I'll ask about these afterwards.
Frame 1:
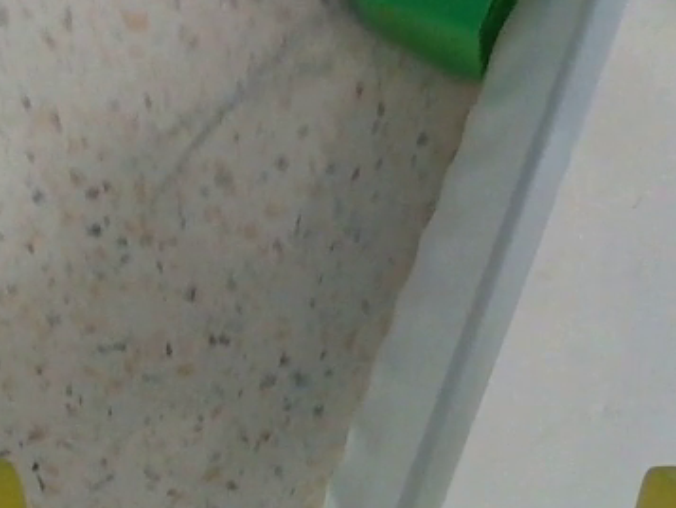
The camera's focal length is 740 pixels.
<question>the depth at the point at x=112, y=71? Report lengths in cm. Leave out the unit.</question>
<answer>16.0</answer>
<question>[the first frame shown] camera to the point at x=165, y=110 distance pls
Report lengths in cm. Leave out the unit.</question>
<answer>16.4</answer>
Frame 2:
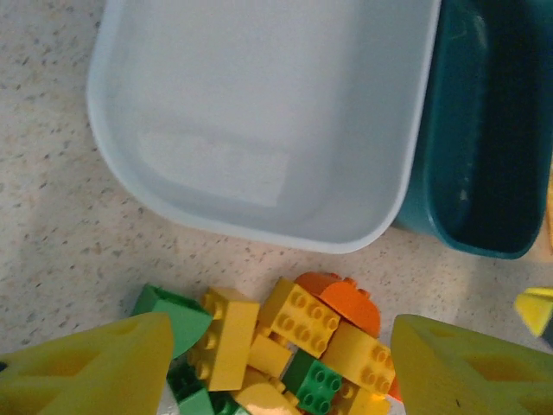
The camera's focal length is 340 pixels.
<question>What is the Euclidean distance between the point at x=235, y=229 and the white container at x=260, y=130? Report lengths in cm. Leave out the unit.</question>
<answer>9.6</answer>
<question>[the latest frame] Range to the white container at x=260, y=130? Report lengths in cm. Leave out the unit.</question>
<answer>21.6</answer>
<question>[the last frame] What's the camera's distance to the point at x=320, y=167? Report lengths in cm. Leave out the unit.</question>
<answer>23.7</answer>
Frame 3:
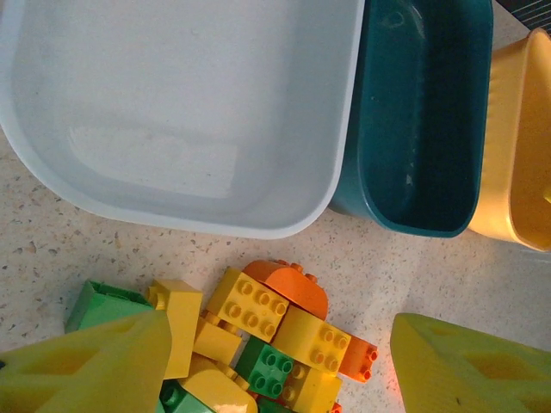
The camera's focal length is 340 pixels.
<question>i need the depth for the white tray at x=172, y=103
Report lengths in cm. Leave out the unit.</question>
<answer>20.7</answer>
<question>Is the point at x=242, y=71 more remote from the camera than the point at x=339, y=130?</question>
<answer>Yes</answer>
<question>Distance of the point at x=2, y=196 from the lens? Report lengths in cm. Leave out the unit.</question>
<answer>16.3</answer>
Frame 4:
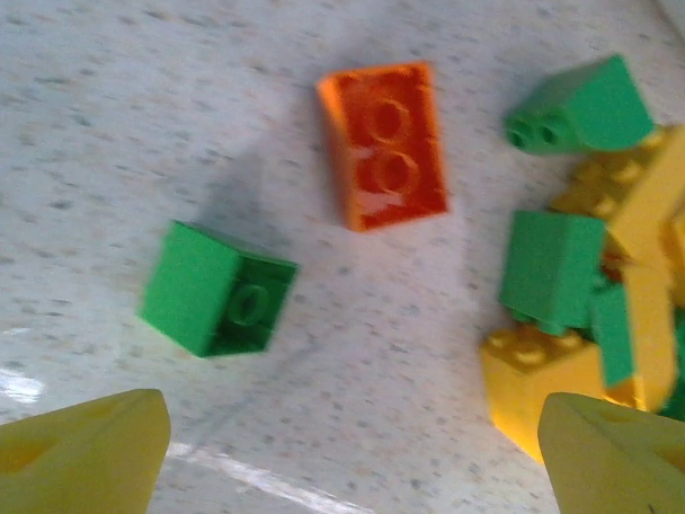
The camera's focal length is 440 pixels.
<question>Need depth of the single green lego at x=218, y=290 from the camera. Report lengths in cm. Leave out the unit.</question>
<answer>11.8</answer>
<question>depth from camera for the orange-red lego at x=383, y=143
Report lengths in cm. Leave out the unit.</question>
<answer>13.5</answer>
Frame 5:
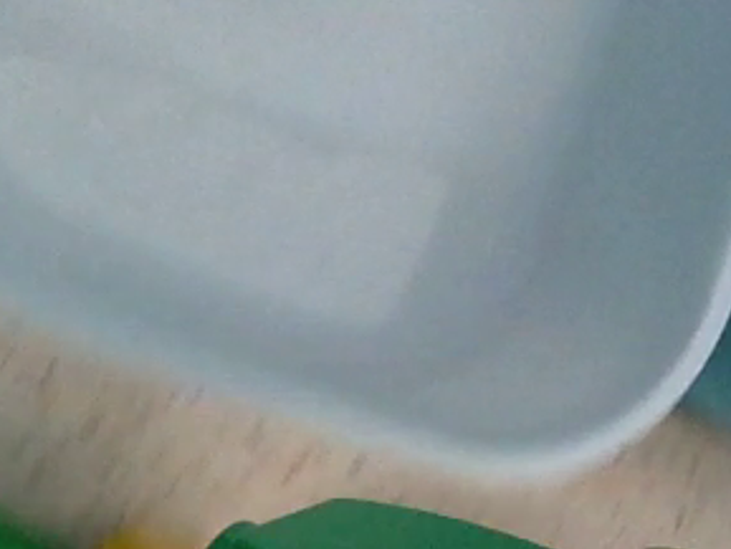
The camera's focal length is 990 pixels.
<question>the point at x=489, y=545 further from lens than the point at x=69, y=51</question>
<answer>No</answer>
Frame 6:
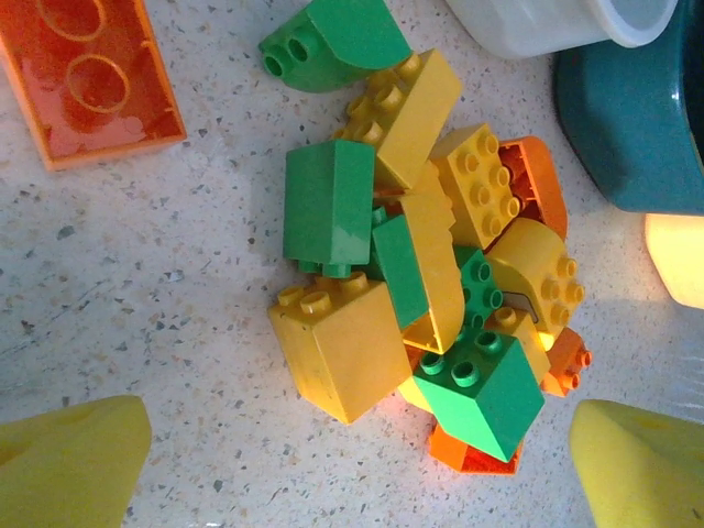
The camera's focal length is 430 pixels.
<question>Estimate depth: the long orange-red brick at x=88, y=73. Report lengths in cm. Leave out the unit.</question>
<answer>10.1</answer>
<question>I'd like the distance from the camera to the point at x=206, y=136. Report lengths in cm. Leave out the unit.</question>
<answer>13.6</answer>
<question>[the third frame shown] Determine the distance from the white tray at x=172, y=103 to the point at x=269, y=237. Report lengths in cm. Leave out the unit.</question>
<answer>10.6</answer>
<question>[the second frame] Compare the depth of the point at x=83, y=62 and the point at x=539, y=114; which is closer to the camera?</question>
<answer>point at x=83, y=62</answer>
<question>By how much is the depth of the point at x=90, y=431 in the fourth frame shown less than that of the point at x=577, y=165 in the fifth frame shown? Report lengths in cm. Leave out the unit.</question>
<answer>16.6</answer>
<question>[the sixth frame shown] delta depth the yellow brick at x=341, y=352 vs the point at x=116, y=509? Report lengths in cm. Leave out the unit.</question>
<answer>5.2</answer>
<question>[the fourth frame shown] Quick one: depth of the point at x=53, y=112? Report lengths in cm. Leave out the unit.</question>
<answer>12.7</answer>
